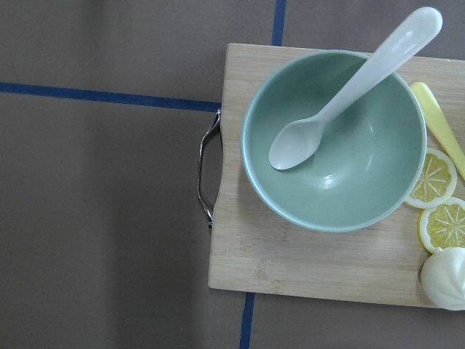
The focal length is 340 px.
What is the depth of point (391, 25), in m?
0.331
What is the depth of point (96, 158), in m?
0.343
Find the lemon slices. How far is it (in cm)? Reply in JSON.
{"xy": [434, 179], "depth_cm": 32.1}
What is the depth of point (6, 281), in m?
0.351
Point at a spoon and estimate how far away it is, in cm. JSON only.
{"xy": [348, 94], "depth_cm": 25.4}
